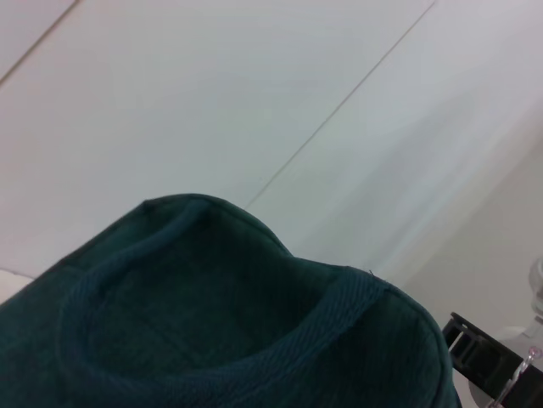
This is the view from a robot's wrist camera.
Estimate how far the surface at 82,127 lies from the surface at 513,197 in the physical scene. roughly 150.5 cm
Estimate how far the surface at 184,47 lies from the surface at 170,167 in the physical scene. roughly 13.4 cm
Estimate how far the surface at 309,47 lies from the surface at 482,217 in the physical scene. roughly 124.8 cm
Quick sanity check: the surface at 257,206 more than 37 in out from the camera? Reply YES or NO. NO
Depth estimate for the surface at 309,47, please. 57.1 cm, roughly.
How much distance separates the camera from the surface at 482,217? It's roughly 162.9 cm from the lens.
